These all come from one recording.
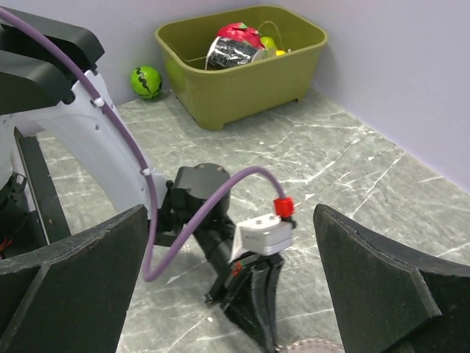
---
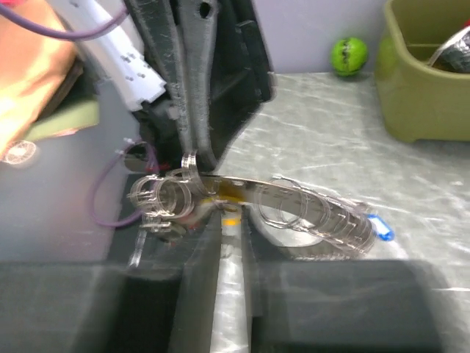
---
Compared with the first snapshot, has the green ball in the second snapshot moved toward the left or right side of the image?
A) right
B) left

A)

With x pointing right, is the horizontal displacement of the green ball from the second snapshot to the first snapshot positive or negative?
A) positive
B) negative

B)

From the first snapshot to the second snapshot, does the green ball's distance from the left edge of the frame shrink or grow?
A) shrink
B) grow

B)

